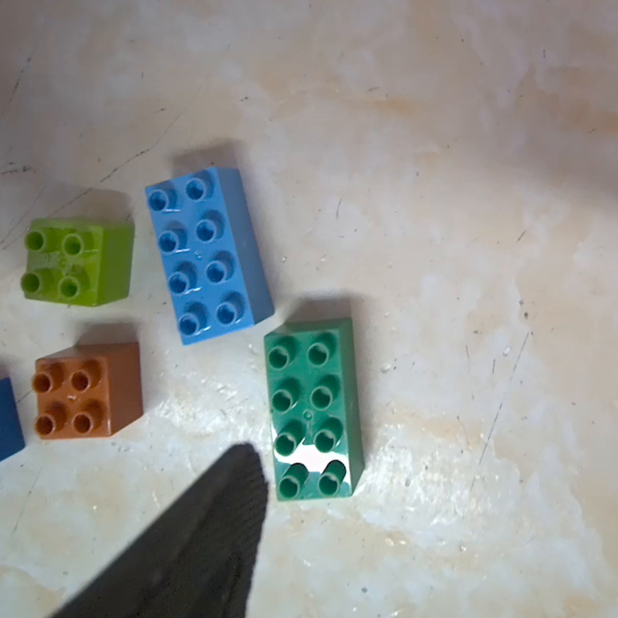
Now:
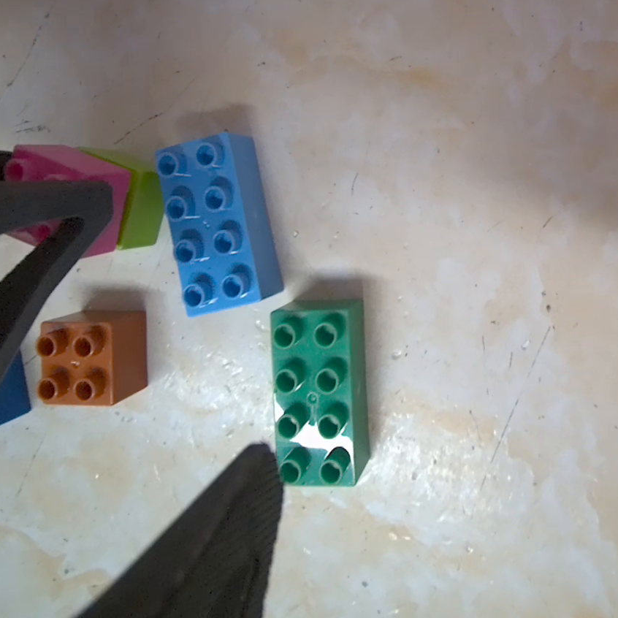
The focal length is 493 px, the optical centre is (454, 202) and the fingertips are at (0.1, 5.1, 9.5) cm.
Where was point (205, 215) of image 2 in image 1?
[197, 247]
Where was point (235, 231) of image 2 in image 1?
[227, 260]
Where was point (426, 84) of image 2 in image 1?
[403, 112]
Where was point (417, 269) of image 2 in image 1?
[402, 286]
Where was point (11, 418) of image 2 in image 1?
[5, 456]
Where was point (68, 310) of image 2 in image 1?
[60, 346]
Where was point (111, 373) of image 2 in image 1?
[108, 405]
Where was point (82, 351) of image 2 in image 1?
[79, 384]
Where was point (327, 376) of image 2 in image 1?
[321, 393]
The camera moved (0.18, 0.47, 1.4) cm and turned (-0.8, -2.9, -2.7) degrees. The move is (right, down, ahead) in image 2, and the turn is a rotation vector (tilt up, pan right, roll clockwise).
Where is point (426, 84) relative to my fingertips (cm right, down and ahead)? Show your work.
Same point in image 1: (403, 112)
Lens distortion: small, but non-square pixels can throw off triangulation
Depth by eye ≈ 20.7 cm
Right of the camera ≈ -1.2 cm
Down from the camera ≈ -4.6 cm
From the fingertips = (right, down, depth) - fingertips = (-1.2, -4.6, 20.7) - (0.1, 5.1, 9.5) = (-1.3, -9.7, 11.2) cm
Between the fingers? no
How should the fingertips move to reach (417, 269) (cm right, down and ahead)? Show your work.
Same point in image 1: (402, 286)
Lens distortion: small
With the camera's turn undone = (402, 286) rotated by (0.8, 2.9, 2.7) degrees = (423, 277)
Parallax in y = 277 - 269 = 8 px, too small to triangulate
Depth by eye ≈ 20.8 cm
Right of the camera ≈ -1.6 cm
Down from the camera ≈ 2.6 cm
From the fingertips = (right, down, depth) - fingertips = (-1.6, 2.6, 20.8) - (0.1, 5.1, 9.5) = (-1.7, -2.5, 11.3) cm
Between the fingers? no
